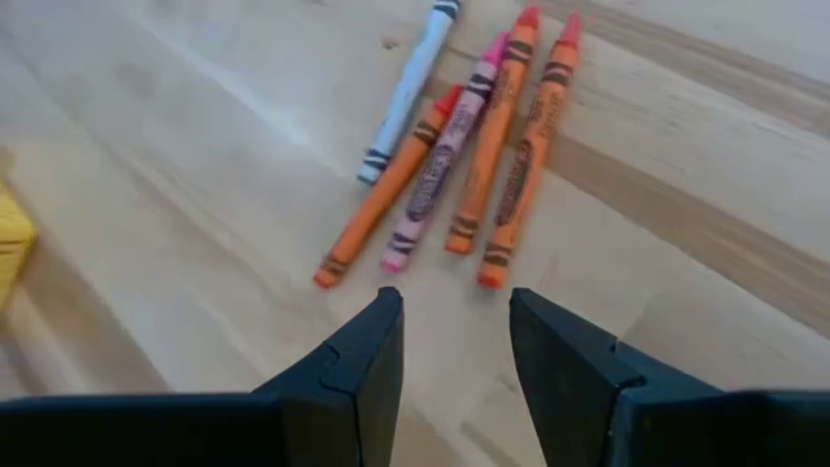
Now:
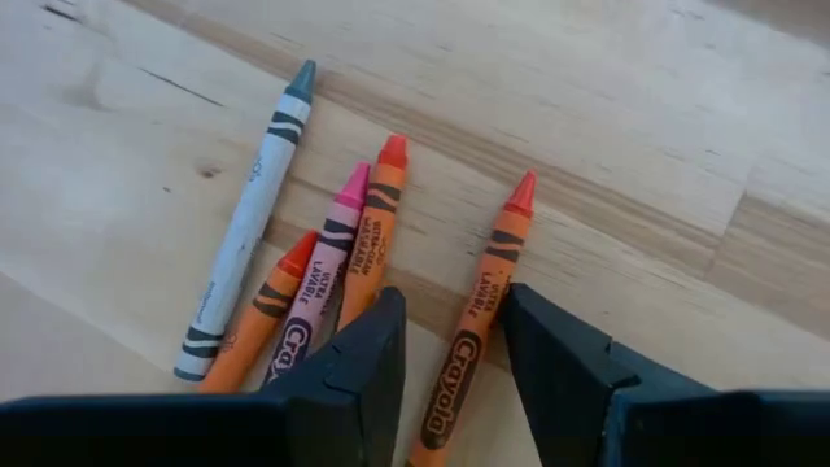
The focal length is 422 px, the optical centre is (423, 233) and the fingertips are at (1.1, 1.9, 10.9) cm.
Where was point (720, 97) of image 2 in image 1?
out of view
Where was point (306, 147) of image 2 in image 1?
[462, 23]
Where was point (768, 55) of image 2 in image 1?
out of view
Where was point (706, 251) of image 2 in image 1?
[818, 104]
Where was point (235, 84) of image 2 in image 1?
out of view
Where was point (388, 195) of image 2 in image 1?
[522, 51]
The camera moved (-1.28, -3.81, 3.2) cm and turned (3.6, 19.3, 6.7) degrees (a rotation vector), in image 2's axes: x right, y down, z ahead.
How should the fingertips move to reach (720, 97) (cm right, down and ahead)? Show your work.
In image 1: out of view, so can't triangulate
Depth ≈ 10.2 cm
Right of the camera = (x − centre x) × depth ÷ focal length = (720 − 423) × 10.2 ÷ 422 = 7.2 cm
Down from the camera = (y − centre y) × depth ÷ focal length = (97 − 233) × 10.2 ÷ 422 = -3.3 cm
Offset = (right, down, depth) − fingertips = (7.2, -3.3, 10.2) − (1.1, 1.9, 10.9) = (6.1, -5.2, -0.7) cm
Would closing now pinch that exact spot? no
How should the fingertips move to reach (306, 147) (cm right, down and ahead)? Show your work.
In image 1: (462, 23)
Lens distortion: small
Corrected for the turn = (462, 23) rotated by (-3.6, -19.3, -6.7) degrees = (295, 54)
Shift in y = 54 − 147 = -93 px
Pixels from centre = 54 − 233 = -179 px
Depth = (focal length × move down − pixels from centre × move ahead) ÷ shift = (422 × (-3.81) − (-179) × 3.2) ÷ (-93) = (-1607.82 − (-572.8)) ÷ (-93) = -1035.02 ÷ (-93) = 11.1 cm
Right of the camera = (x − centre x) × depth ÷ focal length = (306 − 423) × 11.1 ÷ 422 = -3.1 cm
Down from the camera = (y − centre y) × depth ÷ focal length = (147 − 233) × 11.1 ÷ 422 = -2.3 cm
Offset = (right, down, depth) − fingertips = (-3.1, -2.3, 11.1) − (1.1, 1.9, 10.9) = (-4.2, -4.2, 0.2) cm
Would closing now pinch that exact spot? no
